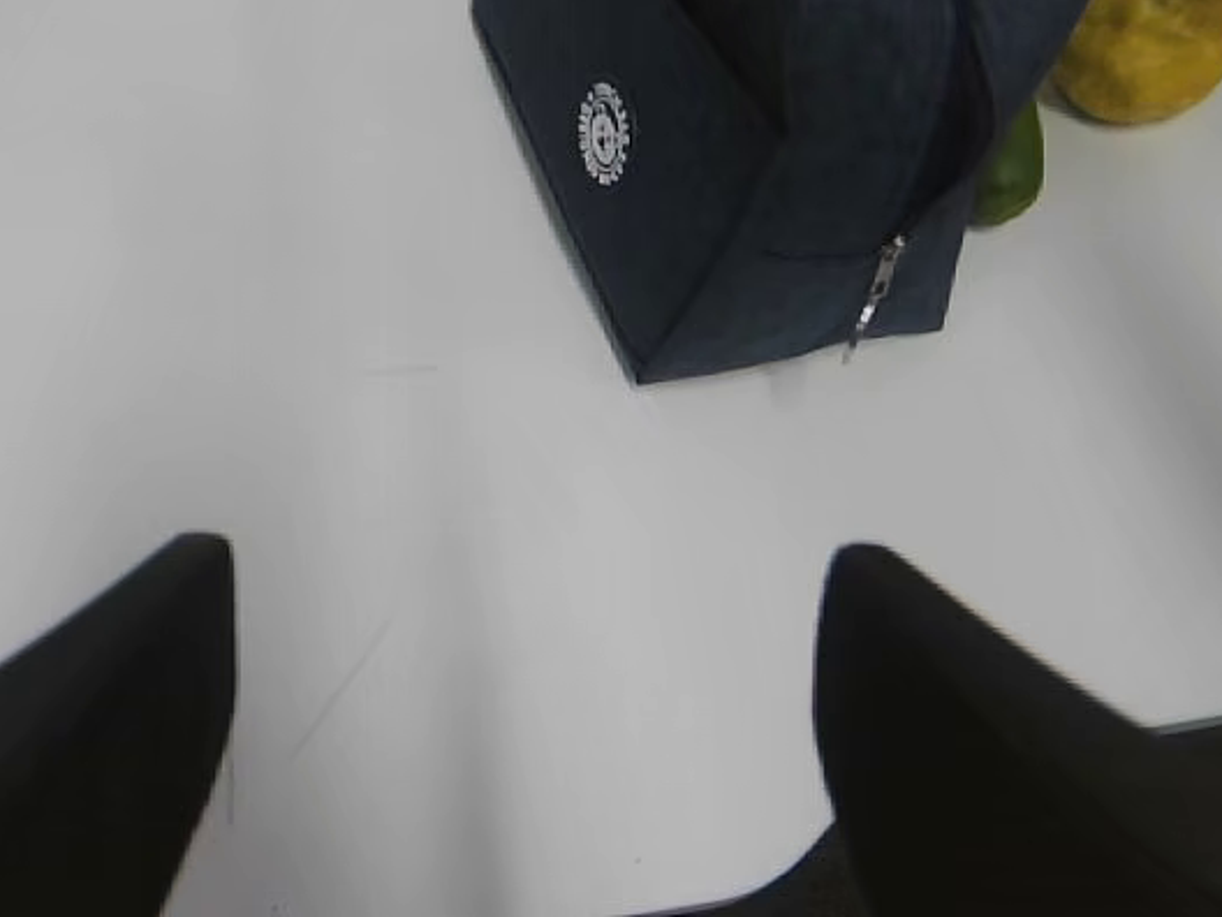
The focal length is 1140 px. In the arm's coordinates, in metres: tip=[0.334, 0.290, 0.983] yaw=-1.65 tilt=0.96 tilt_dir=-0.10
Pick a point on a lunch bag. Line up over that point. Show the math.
Lunch bag: pixel (764, 107)
Going straight down, the gripper lands at: (507, 819)
Gap right in the image ~ 0.042 m
Gap up in the image ~ 0.102 m
Image right, in the arm's axes = (cos(yaw), sin(yaw)) = (cos(-1.65), sin(-1.65)) = (-0.079, -0.997)
Image up, in the arm's axes = (-sin(yaw), cos(yaw)) = (0.997, -0.079)
Move = gap right * image right + gap up * image up = 0.042 * (-0.079, -0.997) + 0.102 * (0.997, -0.079) = (0.098, -0.050) m
Target = tip + move = (0.334, 0.290) + (0.098, -0.050) = (0.432, 0.240) m
Distance to move = sqrt(0.098**2 + (-0.050)**2) = 0.110 m
Already lined up (within 0.02 m)? 0.110 >= 0.02, so no
